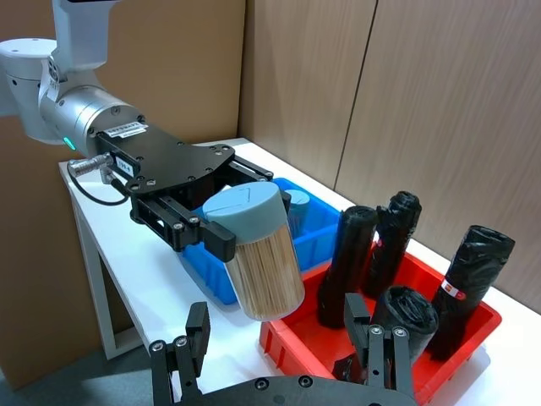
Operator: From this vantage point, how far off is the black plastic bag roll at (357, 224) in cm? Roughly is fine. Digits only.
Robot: 35
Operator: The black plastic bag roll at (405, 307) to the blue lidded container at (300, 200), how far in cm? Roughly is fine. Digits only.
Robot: 30
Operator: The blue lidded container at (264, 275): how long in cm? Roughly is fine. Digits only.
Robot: 9
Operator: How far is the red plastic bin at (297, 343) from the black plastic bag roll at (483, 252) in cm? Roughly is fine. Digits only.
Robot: 21
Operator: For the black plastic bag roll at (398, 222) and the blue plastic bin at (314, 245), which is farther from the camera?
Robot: blue plastic bin
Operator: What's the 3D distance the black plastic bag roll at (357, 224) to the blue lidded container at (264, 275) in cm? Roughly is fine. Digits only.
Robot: 18
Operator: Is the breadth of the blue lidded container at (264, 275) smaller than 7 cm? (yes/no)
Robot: yes
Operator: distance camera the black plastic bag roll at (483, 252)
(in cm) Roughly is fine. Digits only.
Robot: 35
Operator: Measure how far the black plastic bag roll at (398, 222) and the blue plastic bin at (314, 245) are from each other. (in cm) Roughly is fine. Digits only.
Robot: 13
